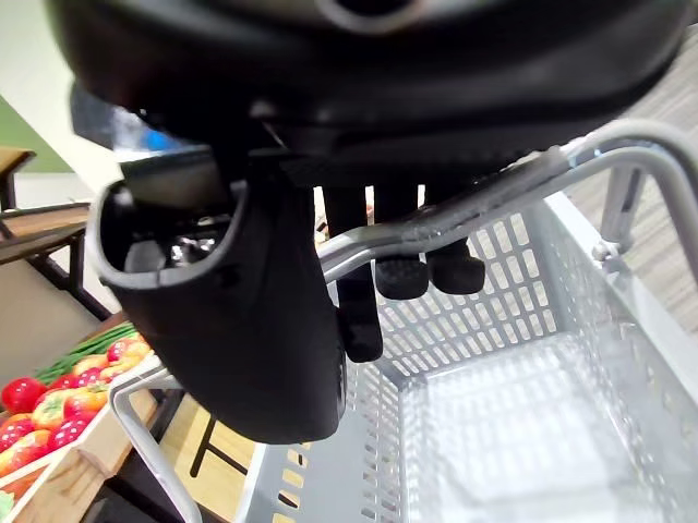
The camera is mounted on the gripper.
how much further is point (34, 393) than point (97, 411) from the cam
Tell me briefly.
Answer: by 0.152 metres
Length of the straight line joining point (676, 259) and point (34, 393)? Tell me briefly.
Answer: My estimate is 1.670 metres.
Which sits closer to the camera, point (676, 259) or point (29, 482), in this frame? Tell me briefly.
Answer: The nearer one is point (29, 482).
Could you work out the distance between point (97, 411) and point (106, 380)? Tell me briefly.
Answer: approx 0.076 metres
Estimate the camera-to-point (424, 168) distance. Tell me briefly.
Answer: The depth is 0.065 metres.
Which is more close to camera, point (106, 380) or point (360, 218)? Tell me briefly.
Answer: Point (360, 218) is closest.
